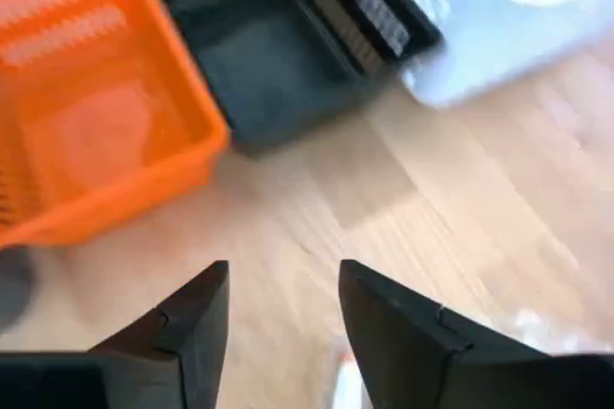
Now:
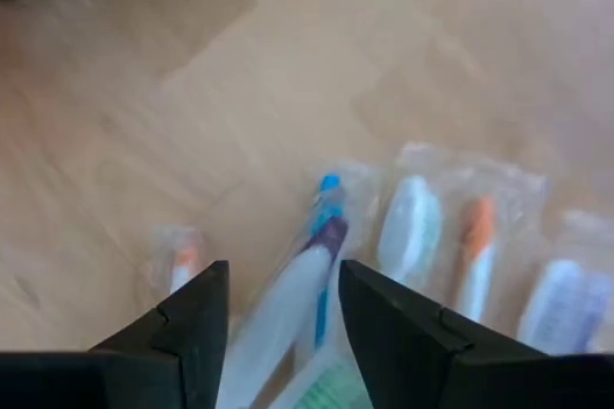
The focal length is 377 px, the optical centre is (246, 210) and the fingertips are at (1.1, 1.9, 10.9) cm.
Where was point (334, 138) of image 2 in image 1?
[467, 293]
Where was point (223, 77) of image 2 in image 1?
[388, 233]
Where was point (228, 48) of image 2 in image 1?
[394, 214]
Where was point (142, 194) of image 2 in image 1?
[324, 302]
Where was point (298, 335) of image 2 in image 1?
out of view
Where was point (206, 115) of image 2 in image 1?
[374, 257]
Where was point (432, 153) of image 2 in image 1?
[541, 320]
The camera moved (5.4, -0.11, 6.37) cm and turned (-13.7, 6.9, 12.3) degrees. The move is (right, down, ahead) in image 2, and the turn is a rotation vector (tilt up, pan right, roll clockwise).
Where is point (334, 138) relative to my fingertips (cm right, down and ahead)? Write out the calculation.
In image 1: (467, 293)
Lens distortion: small
With the camera's turn undone = (467, 293) rotated by (13.7, -6.9, -12.3) degrees = (411, 159)
Parallax in x = 411 - 334 = 77 px
Pixels from centre = 411 - 246 = 165 px
Depth = (focal length · move right - pixels from centre · move ahead) / parallax = (377 · 5.4 - 165 · 6.37) / 77 = (2035.8 - 1051.05) / 77 = 984.75 / 77 = 12.8 cm
Right of the camera = (x - centre x) · depth / focal length = (334 - 246) · 12.8 / 377 = 3.0 cm
Down from the camera = (y - centre y) · depth / focal length = (138 - 210) · 12.8 / 377 = -2.4 cm
Offset = (right, down, depth) - fingertips = (3.0, -2.4, 12.8) - (1.1, 1.9, 10.9) = (1.9, -4.3, 1.9) cm
Between the fingers? no
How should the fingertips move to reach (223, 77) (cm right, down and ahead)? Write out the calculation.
In image 1: (388, 233)
Lens distortion: small
With the camera's turn undone = (388, 233) rotated by (13.7, -6.9, -12.3) degrees = (333, 118)
Parallax in x = 333 - 223 = 110 px
Pixels from centre = 333 - 246 = 87 px
Depth = (focal length · move right - pixels from centre · move ahead) / parallax = (377 · 5.4 - 87 · 6.37) / 110 = (2035.8 - 554.19) / 110 = 1481.61 / 110 = 13.5 cm
Right of the camera = (x - centre x) · depth / focal length = (223 - 246) · 13.5 / 377 = -0.8 cm
Down from the camera = (y - centre y) · depth / focal length = (77 - 210) · 13.5 / 377 = -4.8 cm
Offset = (right, down, depth) - fingertips = (-0.8, -4.8, 13.5) - (1.1, 1.9, 10.9) = (-1.9, -6.7, 2.6) cm
Between the fingers? no
